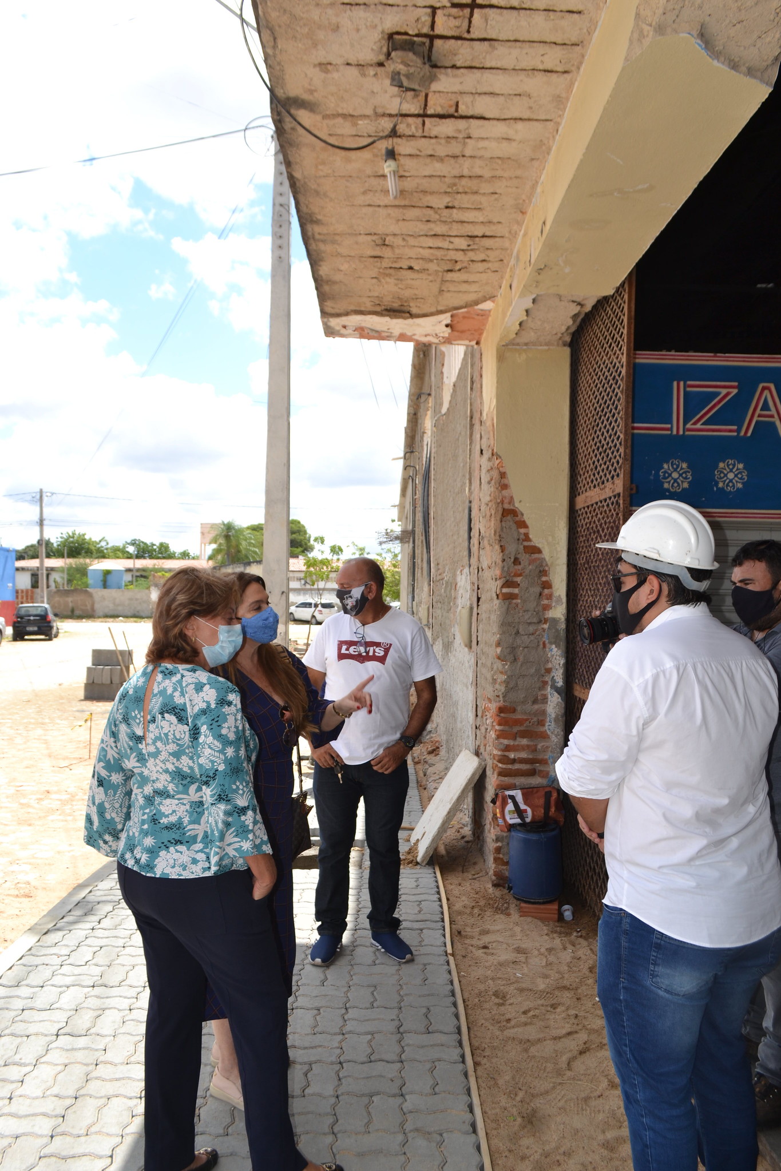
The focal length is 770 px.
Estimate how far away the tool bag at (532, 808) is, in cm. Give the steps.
Edge pixels: (496, 812), (561, 804)
Real span ≈ 37.6 cm
Apparent span = √((561 - 496)² + (812 - 804)²) = 65 px
Distance = focal length · real span / apparent span = 770 · 37.6 / 65 = 445.4 cm
